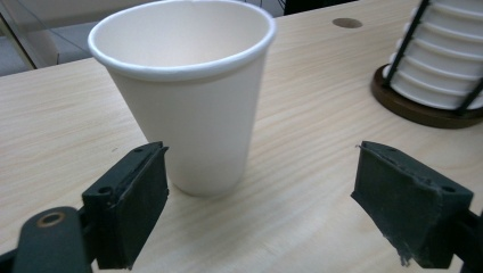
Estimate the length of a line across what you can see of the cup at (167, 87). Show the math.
Actual size ≈ 7.3 cm
Edge pixels: (110, 74), (255, 107)
Size in pixels = sqrt((255 - 110)^2 + (107 - 74)^2) = 149 px
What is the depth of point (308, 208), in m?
0.166
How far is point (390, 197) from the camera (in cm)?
8.0
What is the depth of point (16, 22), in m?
1.262
